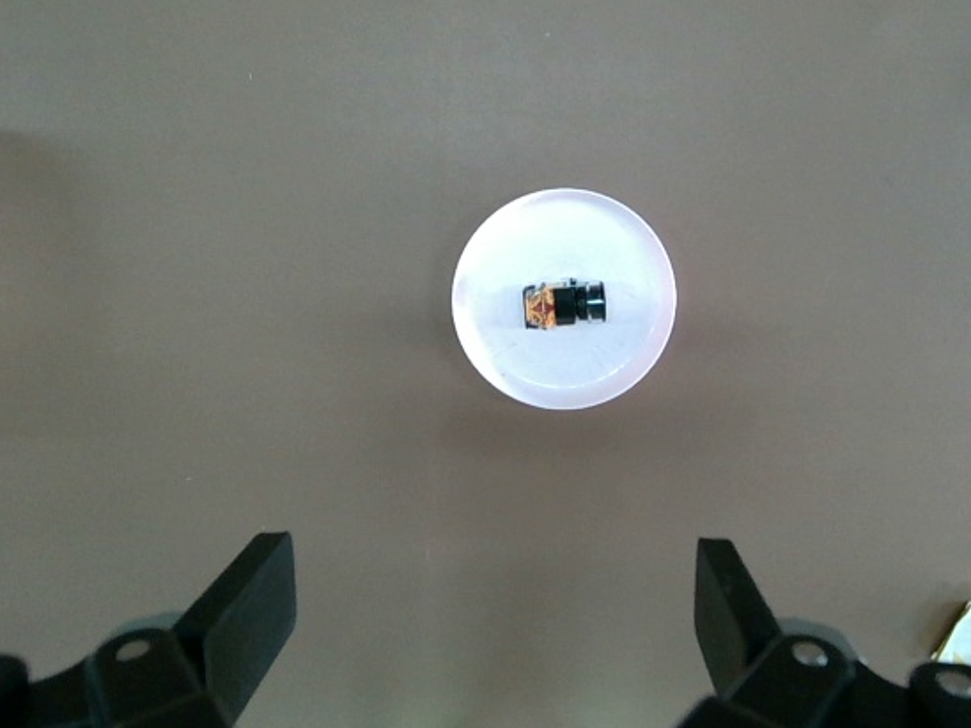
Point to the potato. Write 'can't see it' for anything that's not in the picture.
can't see it
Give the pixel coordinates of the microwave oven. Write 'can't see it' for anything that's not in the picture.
can't see it
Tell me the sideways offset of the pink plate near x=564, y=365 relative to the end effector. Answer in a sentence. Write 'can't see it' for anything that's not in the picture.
The left/right gap between the gripper fingers and the pink plate near x=564, y=365 measures 30 millimeters to the right.
